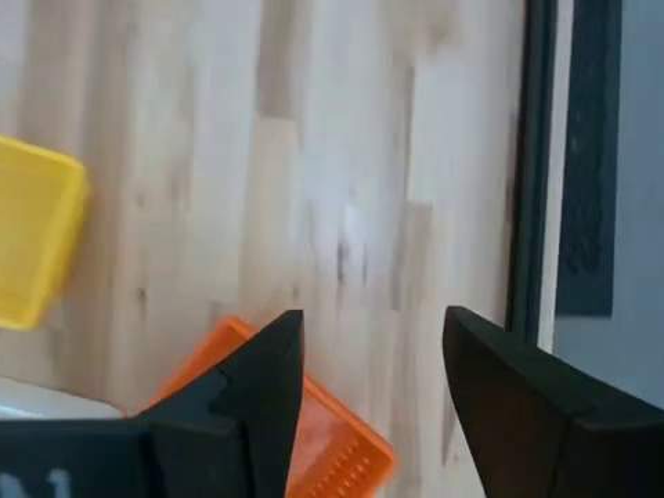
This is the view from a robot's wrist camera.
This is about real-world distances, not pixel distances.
Going straight from the spot at (194, 64) to the spot at (631, 316) covers 46.9 inches.
The depth offset of the spot at (78, 115) relative to the spot at (219, 375) is 11.0 inches.
The camera depth at the spot at (64, 408) is 12.9 inches.
The spot at (78, 115) and the spot at (125, 198) are 2.9 inches apart.
By my estimate, the spot at (493, 309) is 15.9 inches from the camera.
The depth of the spot at (125, 198) is 13.9 inches.
The distance from the camera to the spot at (194, 64) is 14.5 inches.
Looking through the camera, the spot at (631, 316) is about 44.1 inches away.
